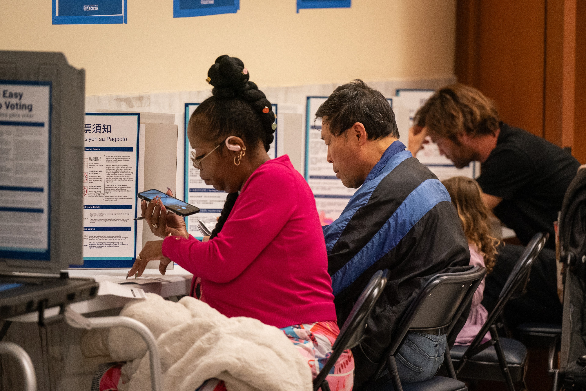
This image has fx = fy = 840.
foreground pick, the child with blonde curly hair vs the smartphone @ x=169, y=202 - the smartphone
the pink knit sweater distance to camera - 6.6 ft
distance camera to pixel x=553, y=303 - 10.1 ft
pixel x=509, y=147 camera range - 11.2 ft
